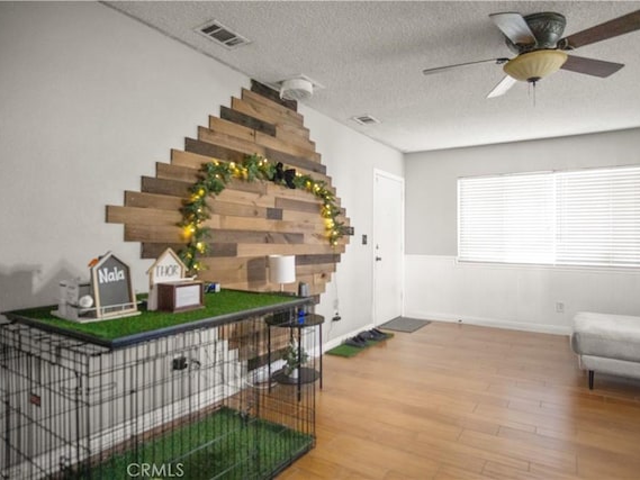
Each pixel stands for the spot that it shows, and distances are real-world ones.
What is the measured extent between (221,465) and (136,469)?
423mm

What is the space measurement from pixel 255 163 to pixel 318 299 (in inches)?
64.0

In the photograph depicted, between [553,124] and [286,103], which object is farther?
[553,124]

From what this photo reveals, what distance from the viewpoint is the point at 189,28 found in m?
2.65

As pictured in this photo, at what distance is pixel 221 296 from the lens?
2.50 m

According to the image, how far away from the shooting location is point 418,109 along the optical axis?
4.17 meters

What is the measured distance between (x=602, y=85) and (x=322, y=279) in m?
3.07

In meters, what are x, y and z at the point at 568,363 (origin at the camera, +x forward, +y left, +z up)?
(4.00, -2.44, -1.22)

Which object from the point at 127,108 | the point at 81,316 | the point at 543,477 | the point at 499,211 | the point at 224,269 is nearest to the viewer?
the point at 81,316

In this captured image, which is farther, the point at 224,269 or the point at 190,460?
the point at 224,269

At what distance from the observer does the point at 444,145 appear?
18.8 ft

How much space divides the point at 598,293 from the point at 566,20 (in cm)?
372

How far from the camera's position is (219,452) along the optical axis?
2338 mm

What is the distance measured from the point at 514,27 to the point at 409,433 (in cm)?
244

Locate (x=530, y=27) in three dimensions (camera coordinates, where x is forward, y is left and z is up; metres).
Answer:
(2.37, -1.22, 1.23)

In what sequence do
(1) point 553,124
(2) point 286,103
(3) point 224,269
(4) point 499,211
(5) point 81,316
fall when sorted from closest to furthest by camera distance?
1. (5) point 81,316
2. (3) point 224,269
3. (2) point 286,103
4. (1) point 553,124
5. (4) point 499,211

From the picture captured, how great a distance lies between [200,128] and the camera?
118 inches

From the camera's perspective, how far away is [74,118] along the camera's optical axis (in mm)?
2290

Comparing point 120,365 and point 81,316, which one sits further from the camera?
point 120,365

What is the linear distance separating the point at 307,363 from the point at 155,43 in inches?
113

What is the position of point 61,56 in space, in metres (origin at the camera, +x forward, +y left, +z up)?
(2.23, 1.38, 0.98)

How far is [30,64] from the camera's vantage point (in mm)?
2113

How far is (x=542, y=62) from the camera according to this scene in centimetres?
229
